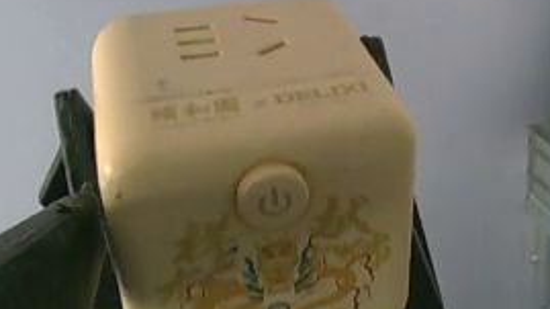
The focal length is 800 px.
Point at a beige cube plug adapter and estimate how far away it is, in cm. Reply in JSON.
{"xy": [258, 136], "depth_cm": 13.6}
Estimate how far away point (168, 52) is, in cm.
15.7
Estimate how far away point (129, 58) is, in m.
0.155
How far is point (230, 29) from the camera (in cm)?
16.4
